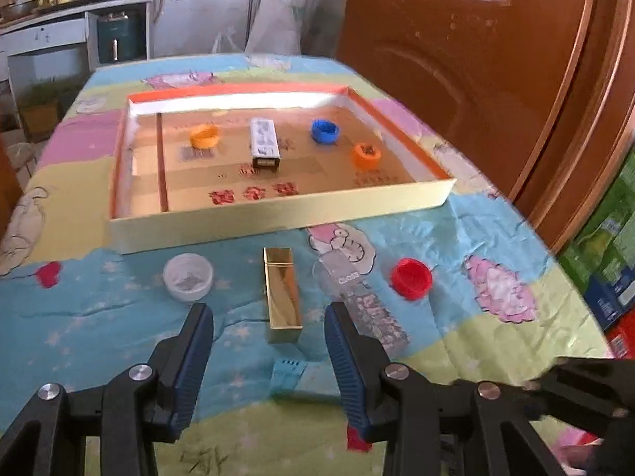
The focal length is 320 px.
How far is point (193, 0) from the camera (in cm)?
158.4
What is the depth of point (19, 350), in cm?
13.9
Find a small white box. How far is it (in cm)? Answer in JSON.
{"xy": [265, 144], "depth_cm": 29.7}
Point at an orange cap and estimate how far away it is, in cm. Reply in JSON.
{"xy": [205, 136], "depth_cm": 30.0}
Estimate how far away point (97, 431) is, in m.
0.062
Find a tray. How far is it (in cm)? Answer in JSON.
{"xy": [274, 221], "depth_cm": 23.1}
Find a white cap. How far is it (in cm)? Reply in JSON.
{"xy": [189, 277], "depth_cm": 19.1}
